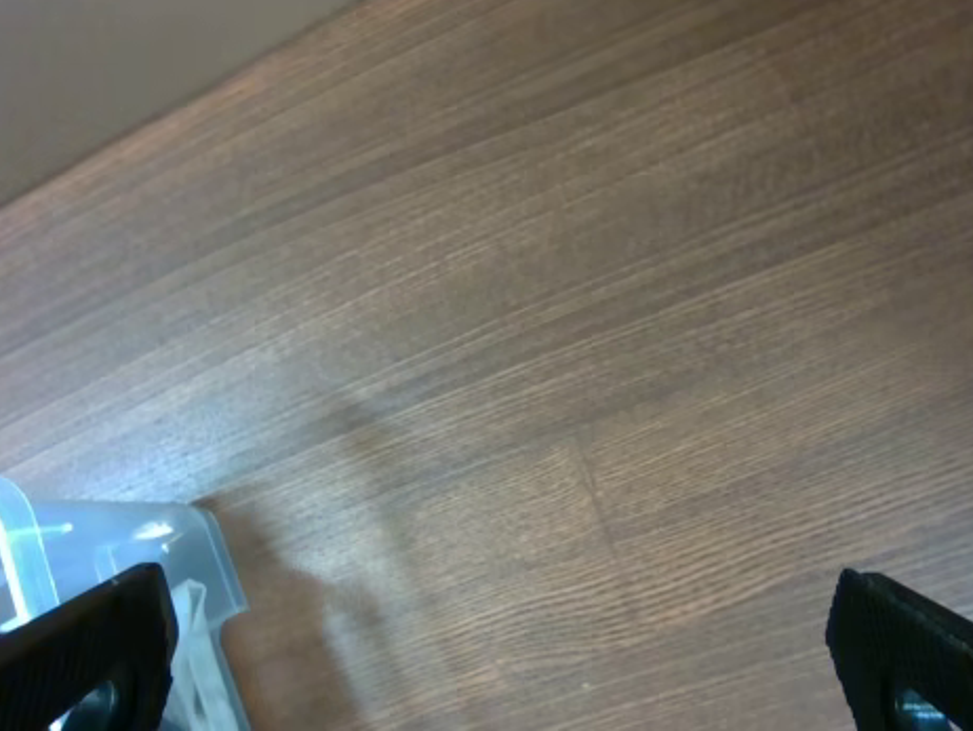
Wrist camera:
Prompt: distance left right from fingers to the container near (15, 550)? (in meters) Format: JSON Positive means right.
Response: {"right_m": -0.188}

Prompt: By how much should the gripper move forward to bring its tips level with the container? (in meters) Format: JSON
Response: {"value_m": 0.125}

